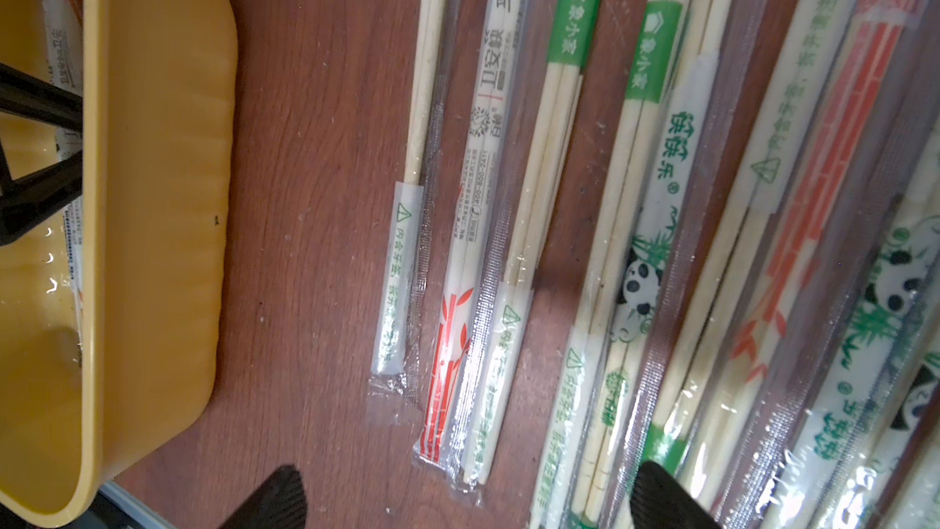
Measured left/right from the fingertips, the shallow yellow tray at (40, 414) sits 229 mm to the left.
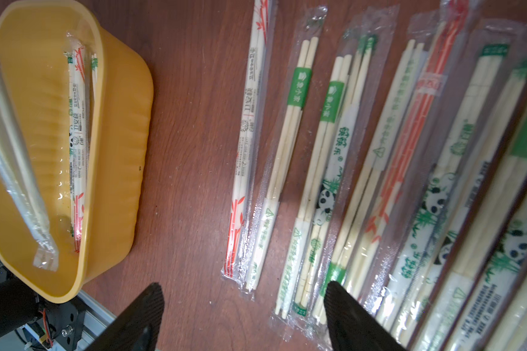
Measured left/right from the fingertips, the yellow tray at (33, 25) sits 211 mm to the left.
